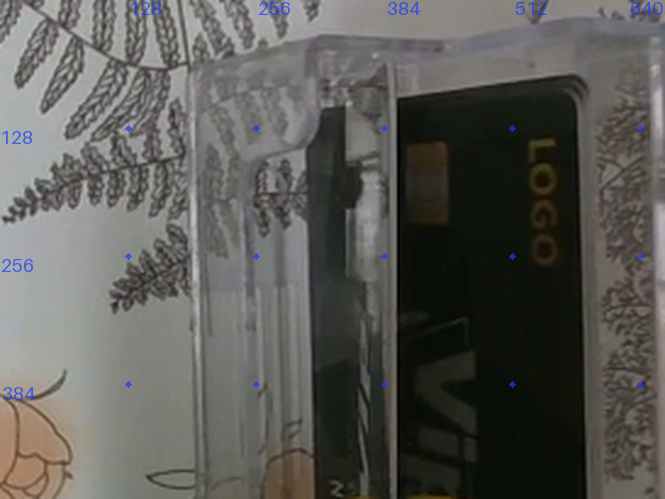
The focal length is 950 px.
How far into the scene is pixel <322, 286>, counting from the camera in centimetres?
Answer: The depth is 14.3 cm.
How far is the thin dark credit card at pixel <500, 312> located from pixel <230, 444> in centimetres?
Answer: About 5.4 cm.
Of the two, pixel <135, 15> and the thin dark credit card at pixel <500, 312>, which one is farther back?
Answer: Pixel <135, 15>.
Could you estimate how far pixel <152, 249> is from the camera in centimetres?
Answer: Around 14.2 cm.
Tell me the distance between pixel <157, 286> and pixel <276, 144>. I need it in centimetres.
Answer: Best guess: 2.8 cm.
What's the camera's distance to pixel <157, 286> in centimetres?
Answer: I'd estimate 14.3 cm.
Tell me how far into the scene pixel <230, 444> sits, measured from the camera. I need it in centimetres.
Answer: Around 14.8 cm.
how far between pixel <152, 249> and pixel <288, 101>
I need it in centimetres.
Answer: The distance is about 3.0 cm.
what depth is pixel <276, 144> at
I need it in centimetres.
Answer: Looks like 14.6 cm.
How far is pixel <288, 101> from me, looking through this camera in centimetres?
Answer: Pixel <288, 101> sits about 14.5 cm away.
